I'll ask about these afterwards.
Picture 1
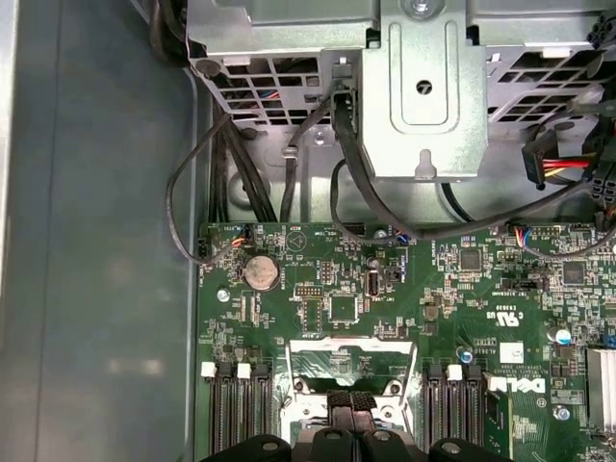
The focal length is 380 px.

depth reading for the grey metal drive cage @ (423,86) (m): 0.150
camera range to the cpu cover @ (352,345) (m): 0.224
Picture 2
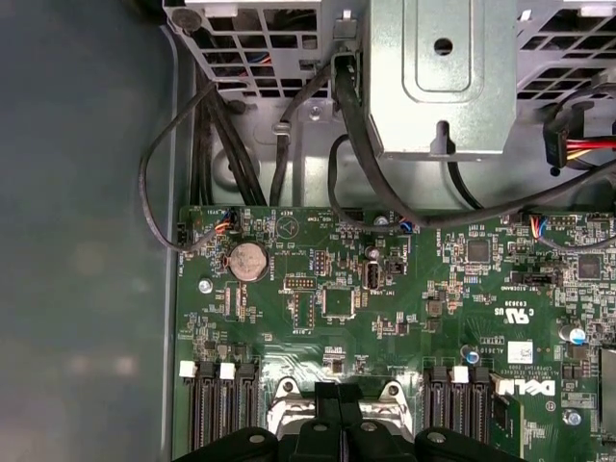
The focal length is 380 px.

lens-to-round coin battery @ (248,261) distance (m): 0.201
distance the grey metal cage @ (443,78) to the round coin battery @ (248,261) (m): 0.126
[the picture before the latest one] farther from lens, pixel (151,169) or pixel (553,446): pixel (553,446)
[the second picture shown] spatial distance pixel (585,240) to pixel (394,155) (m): 0.142
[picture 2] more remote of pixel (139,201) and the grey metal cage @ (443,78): pixel (139,201)
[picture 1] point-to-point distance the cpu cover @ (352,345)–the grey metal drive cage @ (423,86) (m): 0.145
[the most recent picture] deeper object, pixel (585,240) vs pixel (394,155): pixel (585,240)
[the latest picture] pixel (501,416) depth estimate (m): 0.180
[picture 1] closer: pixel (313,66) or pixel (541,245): pixel (313,66)
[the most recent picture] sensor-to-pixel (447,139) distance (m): 0.126
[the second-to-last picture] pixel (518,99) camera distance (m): 0.199
